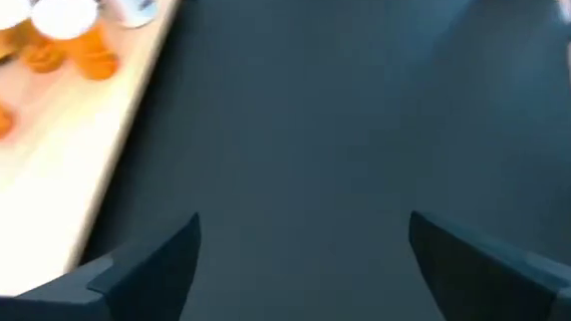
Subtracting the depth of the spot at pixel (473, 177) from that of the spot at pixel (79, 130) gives -72 millimeters.
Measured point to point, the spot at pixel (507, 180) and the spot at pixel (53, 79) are 478 millimeters apart.
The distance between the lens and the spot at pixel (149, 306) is 71 millimeters.
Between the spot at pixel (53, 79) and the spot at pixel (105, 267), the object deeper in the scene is the spot at pixel (53, 79).
